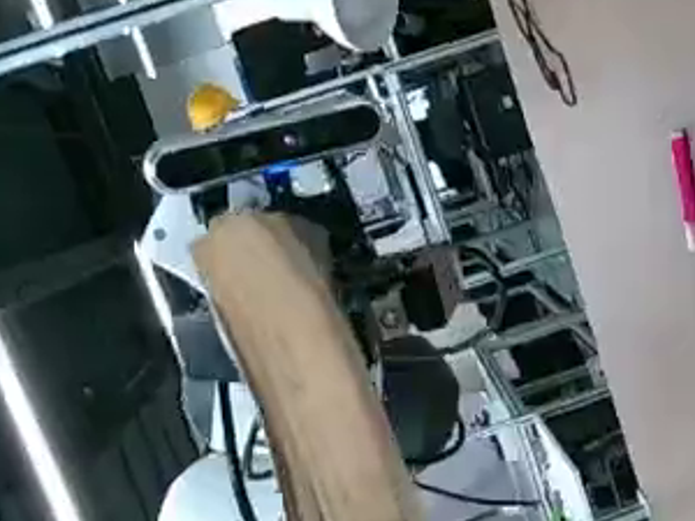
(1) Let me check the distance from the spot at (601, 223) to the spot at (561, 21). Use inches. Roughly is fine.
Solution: Straight line: 12 in.
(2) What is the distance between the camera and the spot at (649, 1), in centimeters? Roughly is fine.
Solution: I'd say 82 cm.
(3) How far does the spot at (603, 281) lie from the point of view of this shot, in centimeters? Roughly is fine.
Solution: Its depth is about 138 cm.
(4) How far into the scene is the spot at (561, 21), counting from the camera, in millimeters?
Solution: Depth: 1151 mm.
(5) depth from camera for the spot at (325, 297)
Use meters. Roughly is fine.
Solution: I'd say 0.18 m.
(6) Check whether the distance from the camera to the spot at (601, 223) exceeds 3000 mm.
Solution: no
